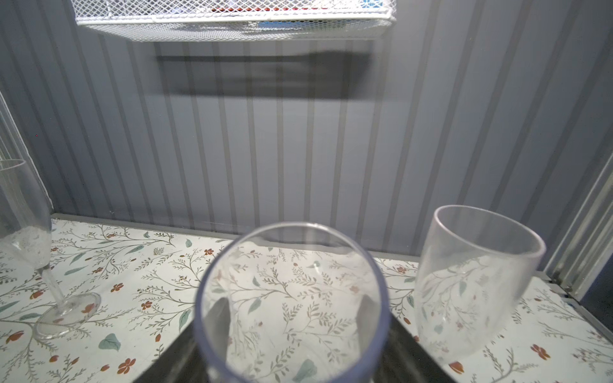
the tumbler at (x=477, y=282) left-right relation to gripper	right
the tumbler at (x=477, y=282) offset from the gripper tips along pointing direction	25 millimeters
